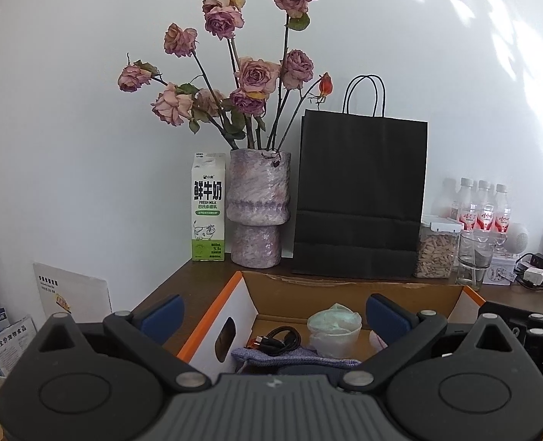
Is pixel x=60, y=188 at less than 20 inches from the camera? No.
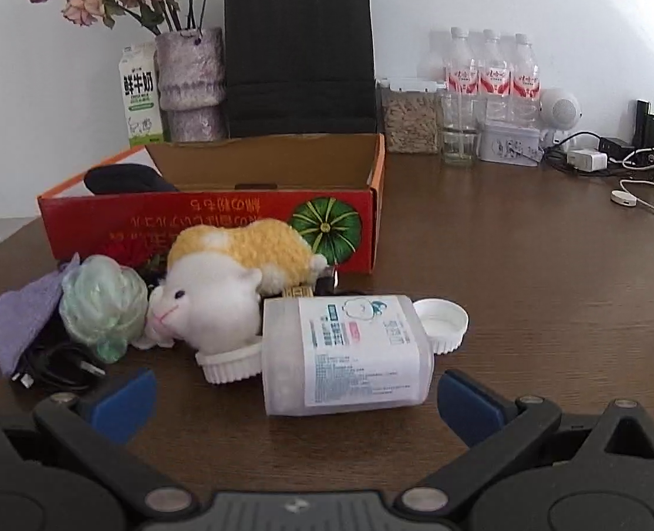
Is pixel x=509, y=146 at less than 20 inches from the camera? No.
